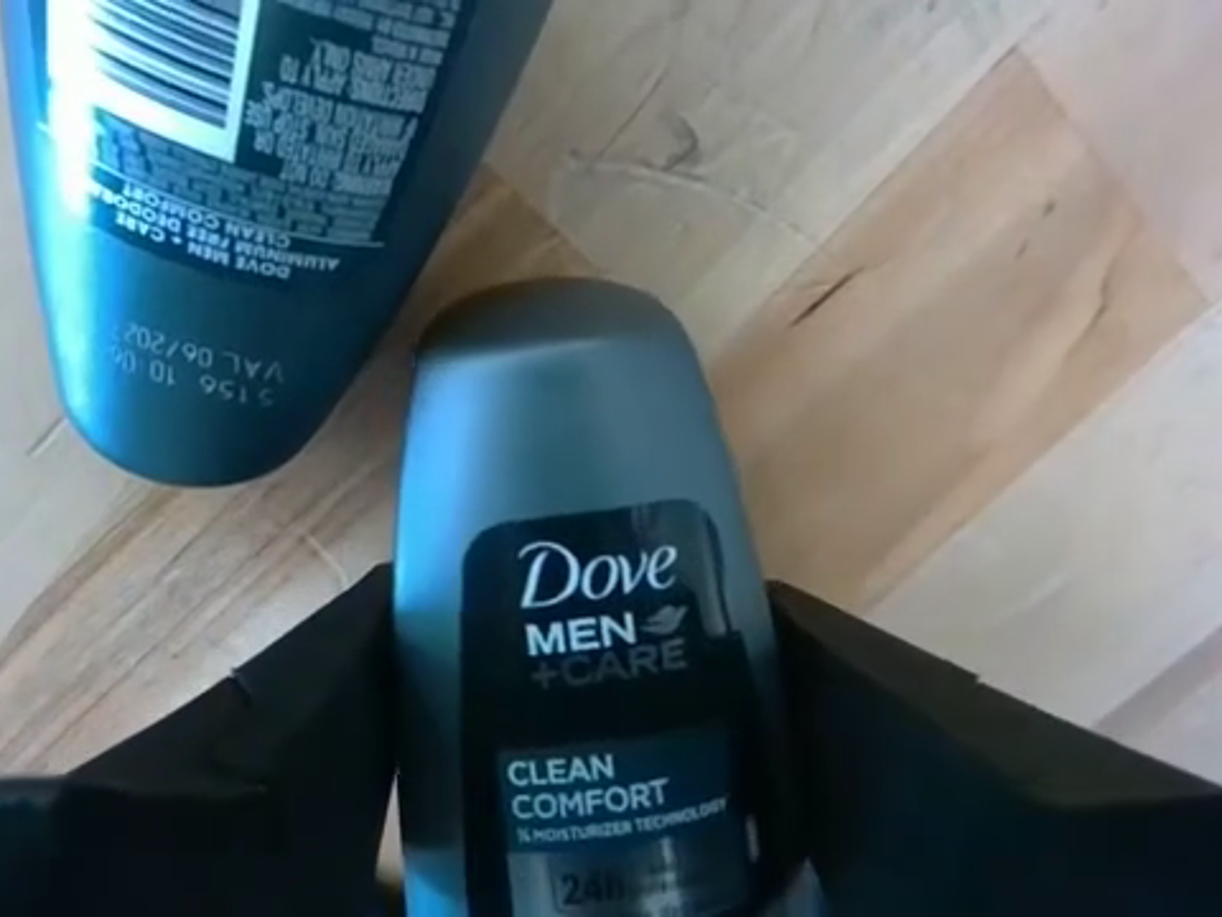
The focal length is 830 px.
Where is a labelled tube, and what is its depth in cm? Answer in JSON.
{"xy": [446, 638], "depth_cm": 8.4}
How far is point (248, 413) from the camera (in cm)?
8.9
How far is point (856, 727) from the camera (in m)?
0.08
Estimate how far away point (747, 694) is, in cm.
8.3
